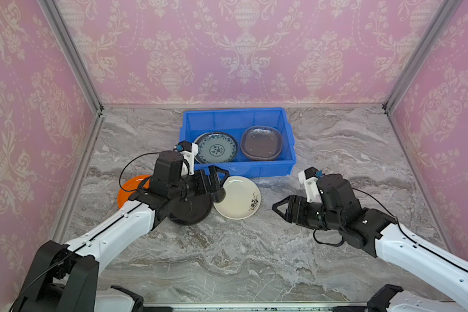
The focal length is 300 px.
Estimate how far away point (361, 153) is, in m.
1.09
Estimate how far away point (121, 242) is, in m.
0.54
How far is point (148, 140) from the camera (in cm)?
113.4
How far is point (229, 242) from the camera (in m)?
0.89
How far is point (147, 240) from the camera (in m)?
0.89
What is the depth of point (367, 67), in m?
1.12
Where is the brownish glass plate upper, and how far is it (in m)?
(261, 142), 1.100 m
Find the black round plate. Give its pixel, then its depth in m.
(190, 208), 0.770 m
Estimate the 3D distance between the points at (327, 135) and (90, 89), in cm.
92.8
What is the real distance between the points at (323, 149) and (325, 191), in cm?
48.6
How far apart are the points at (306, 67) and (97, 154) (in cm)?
82.5
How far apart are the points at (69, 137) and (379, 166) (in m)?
1.09
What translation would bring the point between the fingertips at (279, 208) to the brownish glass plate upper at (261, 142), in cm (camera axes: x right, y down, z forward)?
-2.0, -17.2, 27.9
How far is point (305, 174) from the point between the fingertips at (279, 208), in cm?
11.9
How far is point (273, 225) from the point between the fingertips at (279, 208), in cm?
12.1
